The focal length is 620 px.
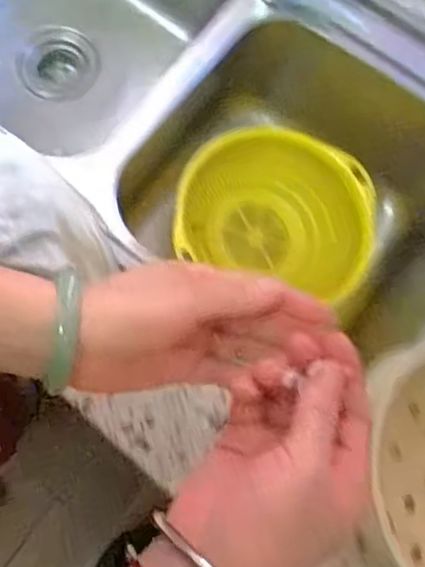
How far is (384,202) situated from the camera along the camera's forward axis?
30.59 inches

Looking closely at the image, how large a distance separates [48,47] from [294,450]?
0.678 metres

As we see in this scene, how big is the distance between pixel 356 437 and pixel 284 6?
1.539ft

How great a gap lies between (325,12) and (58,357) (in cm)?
49.1

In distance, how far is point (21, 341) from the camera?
0.321 m

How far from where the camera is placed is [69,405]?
0.519 m

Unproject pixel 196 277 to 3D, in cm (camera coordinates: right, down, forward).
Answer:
(-1.0, -0.5, 35.6)

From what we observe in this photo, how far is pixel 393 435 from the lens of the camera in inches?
21.84

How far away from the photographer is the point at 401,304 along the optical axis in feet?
2.537

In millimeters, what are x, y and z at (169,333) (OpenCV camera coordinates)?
(-25, 24, 340)

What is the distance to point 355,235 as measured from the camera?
0.729 m

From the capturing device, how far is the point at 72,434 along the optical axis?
0.514 meters

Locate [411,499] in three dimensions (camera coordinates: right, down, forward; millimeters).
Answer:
(142, 153, 551)

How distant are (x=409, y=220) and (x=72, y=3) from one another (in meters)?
0.519

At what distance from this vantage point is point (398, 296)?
2.548 feet

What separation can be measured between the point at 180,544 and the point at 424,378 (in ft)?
1.030

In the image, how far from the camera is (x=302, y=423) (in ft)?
1.088

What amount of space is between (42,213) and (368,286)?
0.424 metres
